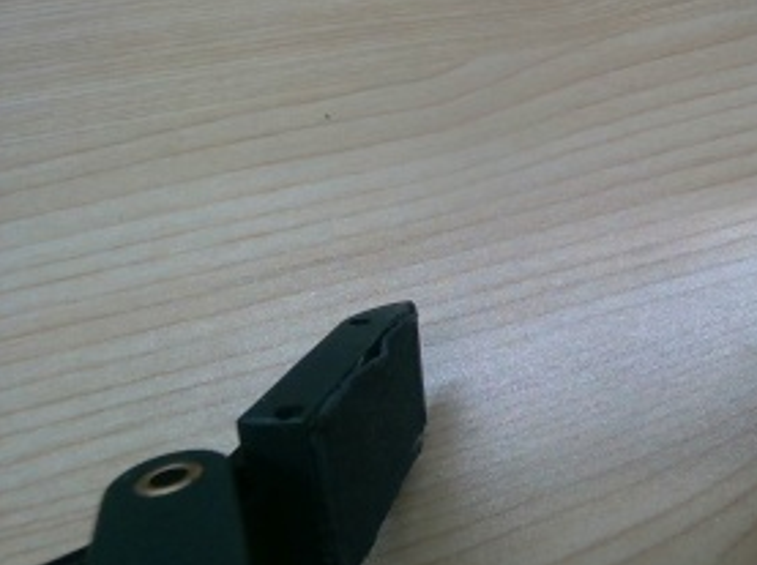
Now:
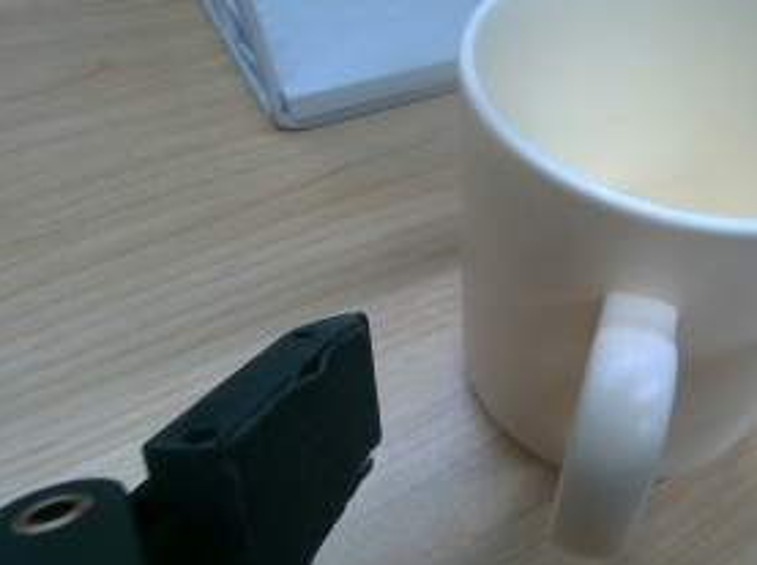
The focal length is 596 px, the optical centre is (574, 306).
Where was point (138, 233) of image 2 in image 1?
[675, 35]
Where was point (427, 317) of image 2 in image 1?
out of view
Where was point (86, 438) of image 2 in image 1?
[679, 250]
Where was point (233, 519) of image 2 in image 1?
on the gripper
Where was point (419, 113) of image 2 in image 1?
out of view
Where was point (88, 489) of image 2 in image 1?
on the gripper
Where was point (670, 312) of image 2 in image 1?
moved
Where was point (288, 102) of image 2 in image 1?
out of view
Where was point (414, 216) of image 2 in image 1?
out of view
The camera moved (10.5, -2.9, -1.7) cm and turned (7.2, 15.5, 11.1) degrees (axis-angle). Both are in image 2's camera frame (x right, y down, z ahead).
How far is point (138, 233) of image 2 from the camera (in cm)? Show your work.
Same point in image 1: (675, 35)
Lens distortion: small
With the camera's turn undone = (675, 35) rotated by (-7.2, -15.5, -11.1) degrees = (468, 122)
Disparity in x = 468 - 138 = 330 px
Pixels from centre = 468 - 574 = -106 px
Depth = (focal length * move right - pixels from centre * move ahead) / disparity = (596 * 10.5 - (-106) * (-1.7)) / 330 = (6258 - 180.2) / 330 = 6077.8 / 330 = 18.4 cm
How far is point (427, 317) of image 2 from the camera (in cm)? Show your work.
Same point in image 1: out of view, so can't triangulate
Estimated depth ~ 17.5 cm
